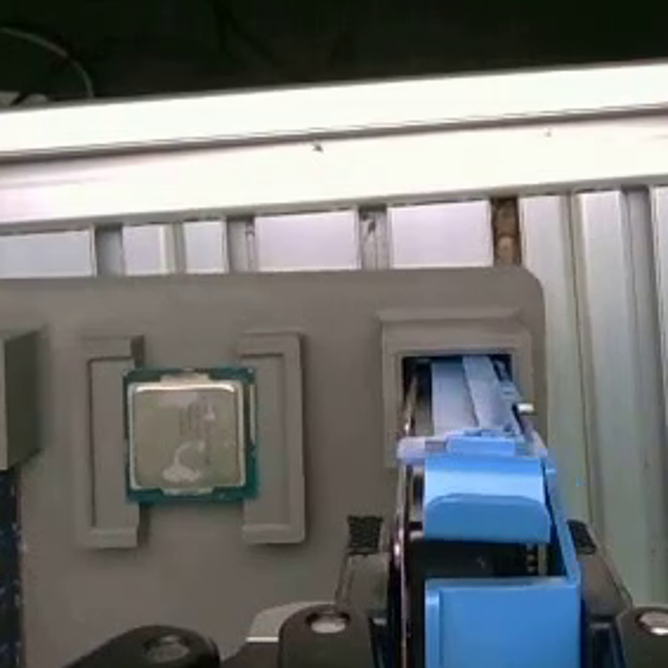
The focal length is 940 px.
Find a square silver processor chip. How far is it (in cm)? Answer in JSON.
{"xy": [185, 418], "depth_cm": 26.1}
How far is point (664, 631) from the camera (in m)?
0.108
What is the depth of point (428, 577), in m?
0.131
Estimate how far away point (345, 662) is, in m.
0.099
